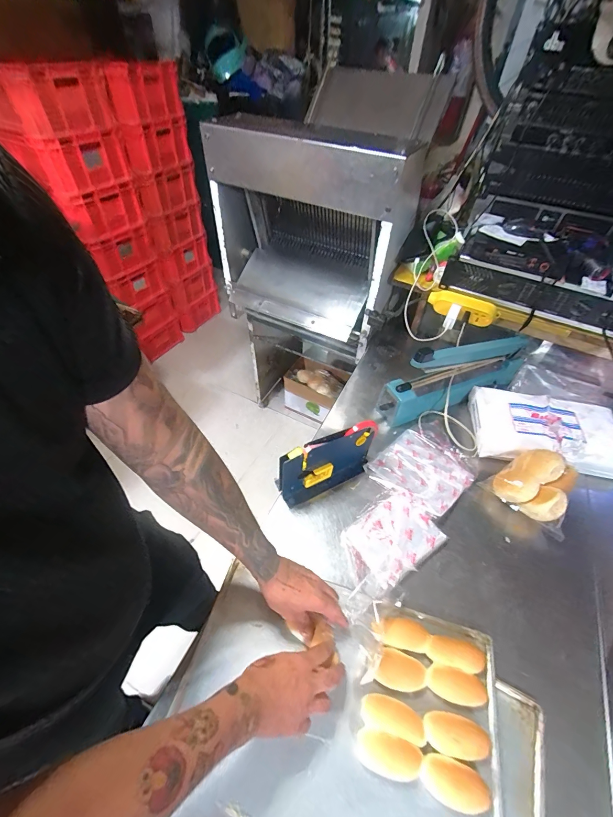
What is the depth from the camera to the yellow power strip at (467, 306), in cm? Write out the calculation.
Edge pixels: (428, 296), (496, 318)
True span across the view ≈ 18.7 cm
Apparent span = √((496 − 428)² + (318 − 296)²) = 71 px
Focal length ≈ 330 px
Distance from the camera = focal length × true span ÷ apparent span = 330 × 18.7 ÷ 71 = 86.9 cm
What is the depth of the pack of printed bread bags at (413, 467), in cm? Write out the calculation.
Edge pixels: (385, 448), (461, 495)
True span across the view ≈ 19.5 cm
Apparent span = √((461 − 385)² + (495 − 448)²) = 89 px
Distance from the camera = focal length × true span ÷ apparent span = 330 × 19.5 ÷ 89 = 72.3 cm
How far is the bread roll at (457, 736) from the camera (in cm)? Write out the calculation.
Edge pixels: (423, 726), (490, 747)
True span across the view ≈ 9.6 cm
Apparent span = √((490 − 423)² + (747 − 726)²) = 70 px
Distance from the camera = focal length × true span ÷ apparent span = 330 × 9.6 ÷ 70 = 45.3 cm
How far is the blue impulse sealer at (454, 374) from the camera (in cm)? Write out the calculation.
Edge pixels: (379, 399), (530, 344)
True span across the view ≈ 40.3 cm
Apparent span = √((530 − 379)² + (399 − 344)²) = 161 px
Distance from the camera = focal length × true span ÷ apparent span = 330 × 40.3 ÷ 161 = 82.6 cm
